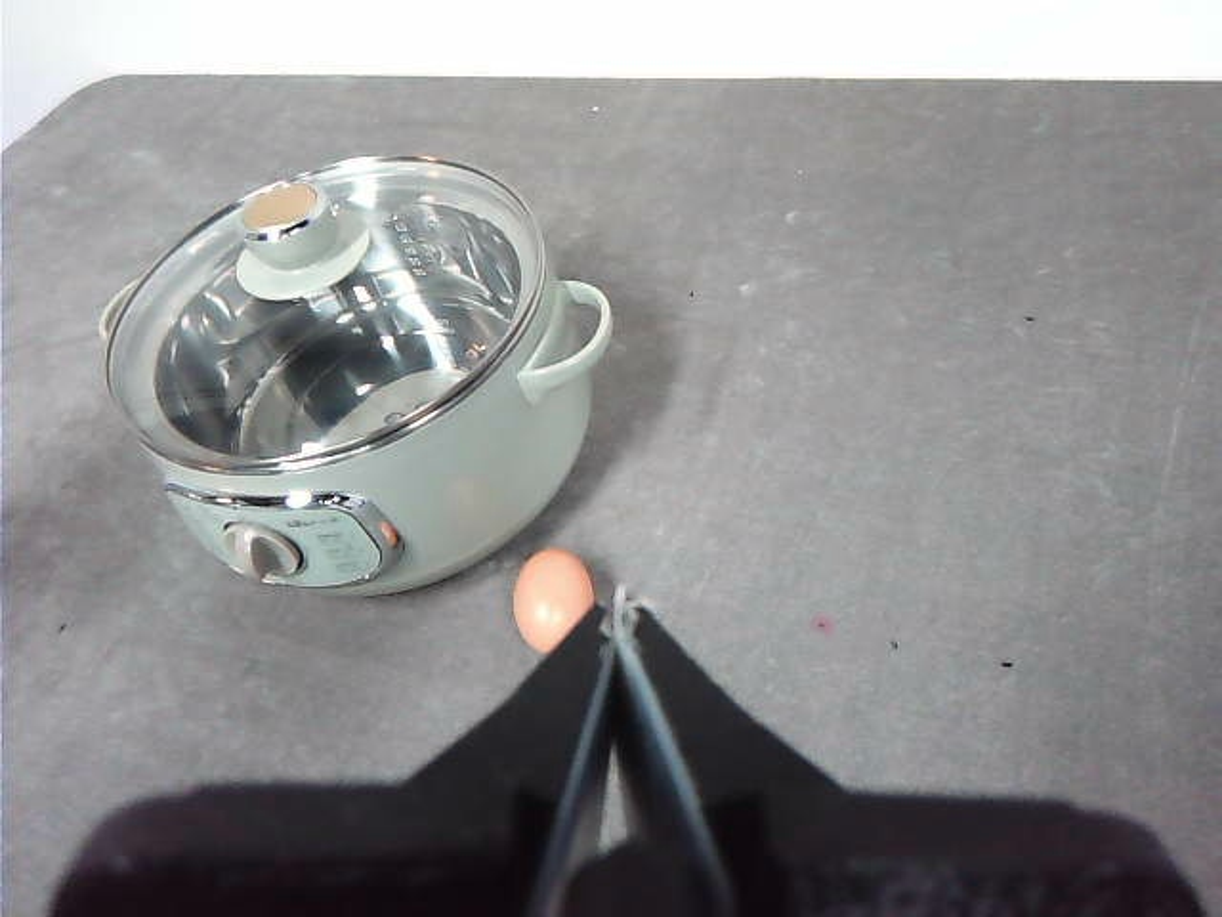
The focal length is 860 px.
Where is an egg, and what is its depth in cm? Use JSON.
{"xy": [554, 591], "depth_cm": 44.4}
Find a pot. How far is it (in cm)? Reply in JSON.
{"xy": [350, 367], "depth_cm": 56.9}
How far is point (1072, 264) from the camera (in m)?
0.579
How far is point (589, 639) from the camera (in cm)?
11.3
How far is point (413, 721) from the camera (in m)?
0.454
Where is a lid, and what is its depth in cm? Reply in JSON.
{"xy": [333, 310], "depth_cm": 54.3}
